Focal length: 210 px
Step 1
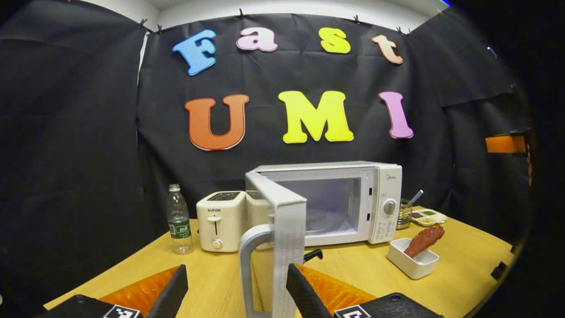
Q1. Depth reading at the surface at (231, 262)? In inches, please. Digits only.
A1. 16.6

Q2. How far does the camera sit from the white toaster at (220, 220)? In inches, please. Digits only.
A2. 18.4

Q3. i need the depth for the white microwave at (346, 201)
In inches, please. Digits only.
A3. 24.3

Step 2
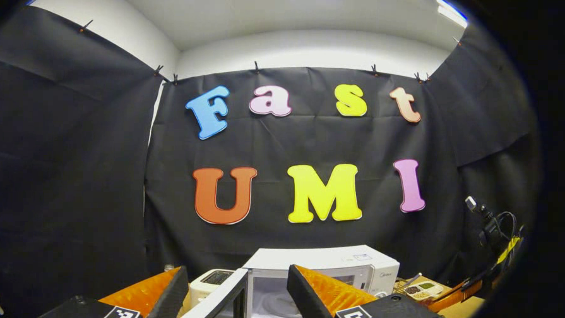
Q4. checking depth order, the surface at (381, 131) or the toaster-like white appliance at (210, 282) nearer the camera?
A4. toaster-like white appliance at (210, 282)

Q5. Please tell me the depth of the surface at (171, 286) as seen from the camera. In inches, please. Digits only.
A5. 3.4

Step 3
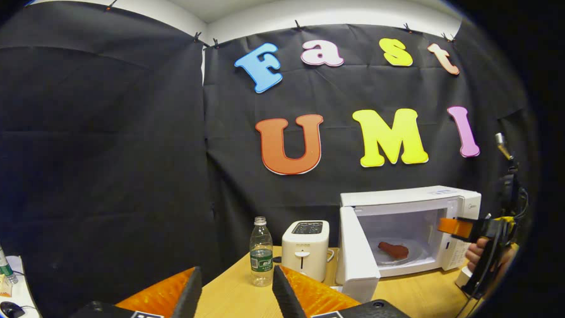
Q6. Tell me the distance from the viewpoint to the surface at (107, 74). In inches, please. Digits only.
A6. 20.9

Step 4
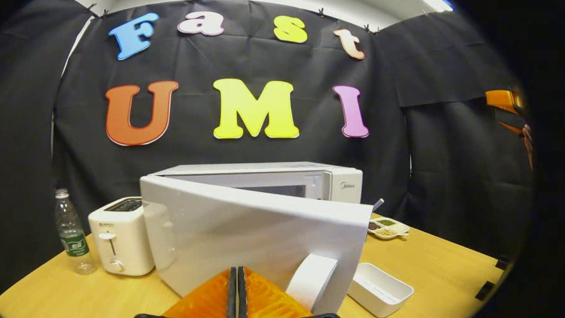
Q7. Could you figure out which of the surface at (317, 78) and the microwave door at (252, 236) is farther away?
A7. surface at (317, 78)

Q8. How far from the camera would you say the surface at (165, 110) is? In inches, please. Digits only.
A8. 26.3

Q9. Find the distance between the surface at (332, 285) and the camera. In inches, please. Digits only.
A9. 4.6

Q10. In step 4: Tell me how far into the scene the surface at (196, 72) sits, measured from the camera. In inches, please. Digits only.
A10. 28.5

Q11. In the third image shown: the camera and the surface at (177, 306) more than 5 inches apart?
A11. nope

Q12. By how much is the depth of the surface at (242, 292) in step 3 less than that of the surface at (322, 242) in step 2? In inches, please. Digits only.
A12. 17.1

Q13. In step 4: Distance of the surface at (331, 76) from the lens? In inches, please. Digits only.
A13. 36.9

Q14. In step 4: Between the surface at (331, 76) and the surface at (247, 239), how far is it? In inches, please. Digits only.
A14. 39.6

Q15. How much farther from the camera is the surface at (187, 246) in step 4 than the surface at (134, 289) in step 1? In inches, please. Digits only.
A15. 4.6

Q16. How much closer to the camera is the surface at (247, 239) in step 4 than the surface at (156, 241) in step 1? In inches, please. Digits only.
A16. 14.1

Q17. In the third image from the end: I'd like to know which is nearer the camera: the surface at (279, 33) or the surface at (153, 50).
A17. surface at (153, 50)

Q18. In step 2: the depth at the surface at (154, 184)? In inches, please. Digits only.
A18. 33.7

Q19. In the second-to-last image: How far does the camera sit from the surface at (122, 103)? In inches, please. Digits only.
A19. 23.4

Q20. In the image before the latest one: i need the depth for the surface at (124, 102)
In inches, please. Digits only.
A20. 23.8

